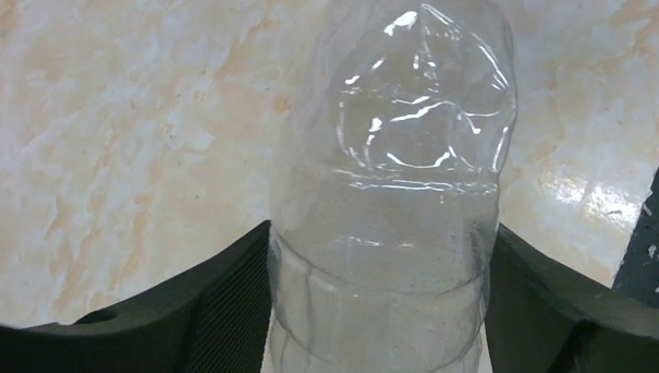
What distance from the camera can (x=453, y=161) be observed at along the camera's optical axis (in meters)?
0.12

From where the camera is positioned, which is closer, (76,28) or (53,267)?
(53,267)

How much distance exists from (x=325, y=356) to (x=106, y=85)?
0.27 m

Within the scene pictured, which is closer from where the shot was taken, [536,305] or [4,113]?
[536,305]

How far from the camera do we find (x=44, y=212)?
1.036 feet

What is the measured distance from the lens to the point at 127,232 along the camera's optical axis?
296mm

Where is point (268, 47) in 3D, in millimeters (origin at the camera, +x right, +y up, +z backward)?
(-39, 90, -306)

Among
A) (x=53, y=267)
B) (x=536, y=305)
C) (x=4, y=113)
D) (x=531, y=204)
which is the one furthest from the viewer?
(x=4, y=113)

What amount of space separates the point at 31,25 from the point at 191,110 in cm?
15.8

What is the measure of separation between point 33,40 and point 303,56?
0.21 m

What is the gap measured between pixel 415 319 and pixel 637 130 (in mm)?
192

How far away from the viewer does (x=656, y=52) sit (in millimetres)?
243

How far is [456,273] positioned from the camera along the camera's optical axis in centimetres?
12.3

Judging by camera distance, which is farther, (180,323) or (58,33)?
(58,33)

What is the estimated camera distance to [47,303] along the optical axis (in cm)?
29.8

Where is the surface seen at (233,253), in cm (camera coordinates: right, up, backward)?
(-2.2, -1.5, -11.2)

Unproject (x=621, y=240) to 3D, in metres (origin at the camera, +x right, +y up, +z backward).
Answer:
(0.148, -0.028, -0.225)

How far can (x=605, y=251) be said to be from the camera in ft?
0.74

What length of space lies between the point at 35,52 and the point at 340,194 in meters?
0.33

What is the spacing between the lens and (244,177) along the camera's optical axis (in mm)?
286

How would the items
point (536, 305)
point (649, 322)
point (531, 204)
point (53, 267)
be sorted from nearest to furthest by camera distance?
point (649, 322) → point (536, 305) → point (531, 204) → point (53, 267)

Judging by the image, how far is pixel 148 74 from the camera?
32.4 centimetres

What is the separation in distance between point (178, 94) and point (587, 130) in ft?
0.82
